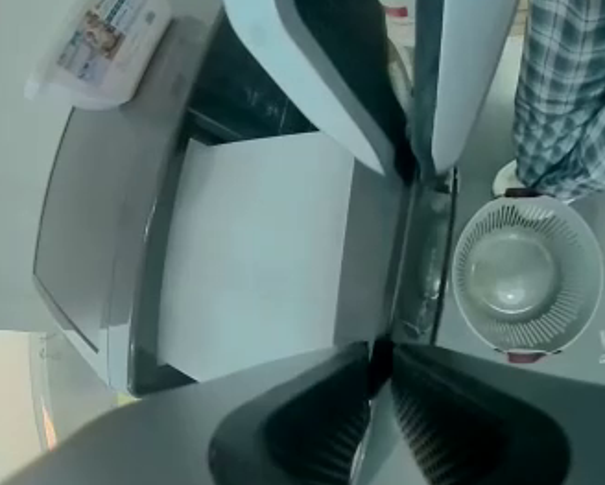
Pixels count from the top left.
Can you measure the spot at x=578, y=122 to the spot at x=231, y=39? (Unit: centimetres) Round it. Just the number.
65
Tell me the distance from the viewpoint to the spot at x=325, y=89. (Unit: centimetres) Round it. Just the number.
8
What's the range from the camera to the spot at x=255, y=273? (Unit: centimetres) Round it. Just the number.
17
